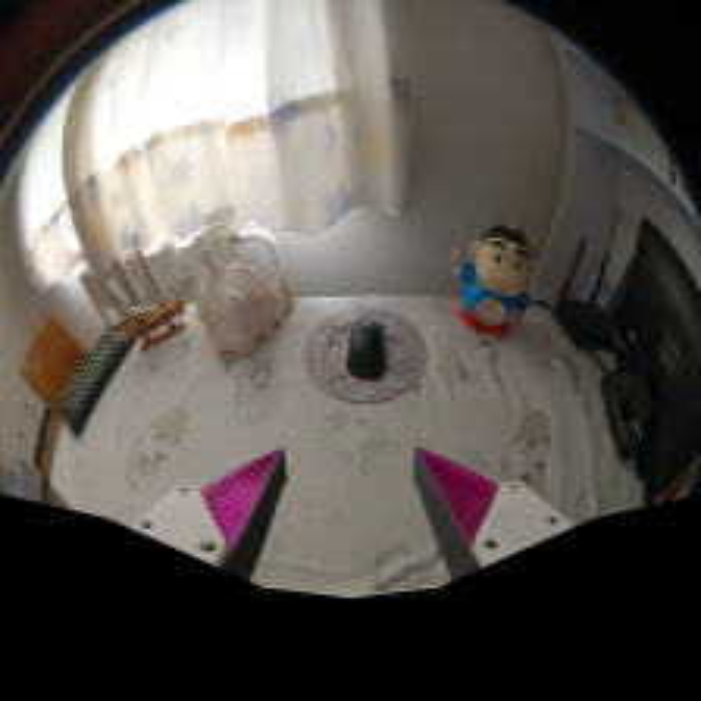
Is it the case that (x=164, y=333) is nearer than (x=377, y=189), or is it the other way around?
(x=164, y=333)

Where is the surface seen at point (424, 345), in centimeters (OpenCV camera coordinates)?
(13.8, -0.7, 50.6)

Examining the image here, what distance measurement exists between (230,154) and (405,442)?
2.269 feet

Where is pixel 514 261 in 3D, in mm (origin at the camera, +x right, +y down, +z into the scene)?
(268, -144, 373)

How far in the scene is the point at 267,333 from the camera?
1.710 ft

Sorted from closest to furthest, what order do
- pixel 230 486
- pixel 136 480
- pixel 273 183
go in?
pixel 230 486
pixel 136 480
pixel 273 183

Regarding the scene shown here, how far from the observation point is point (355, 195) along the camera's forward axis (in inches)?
24.39

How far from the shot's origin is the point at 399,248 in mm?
765

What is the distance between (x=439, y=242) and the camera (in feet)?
2.398

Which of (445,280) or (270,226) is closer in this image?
(270,226)

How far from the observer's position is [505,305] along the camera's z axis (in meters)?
0.445

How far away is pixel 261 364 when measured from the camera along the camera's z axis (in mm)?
487

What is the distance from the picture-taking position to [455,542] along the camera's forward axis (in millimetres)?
74

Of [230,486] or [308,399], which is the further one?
[308,399]

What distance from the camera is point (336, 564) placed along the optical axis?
27.3 cm

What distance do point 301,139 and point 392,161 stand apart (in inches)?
7.75

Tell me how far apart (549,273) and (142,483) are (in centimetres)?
116.0

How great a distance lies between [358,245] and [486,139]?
1.615ft

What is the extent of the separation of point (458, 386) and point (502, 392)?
86 millimetres

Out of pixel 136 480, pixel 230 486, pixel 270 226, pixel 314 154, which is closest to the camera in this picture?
pixel 230 486

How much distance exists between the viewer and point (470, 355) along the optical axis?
48.8 centimetres

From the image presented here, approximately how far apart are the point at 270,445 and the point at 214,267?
320 mm

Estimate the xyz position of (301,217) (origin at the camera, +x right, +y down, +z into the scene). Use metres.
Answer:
(-0.109, -0.294, 0.554)
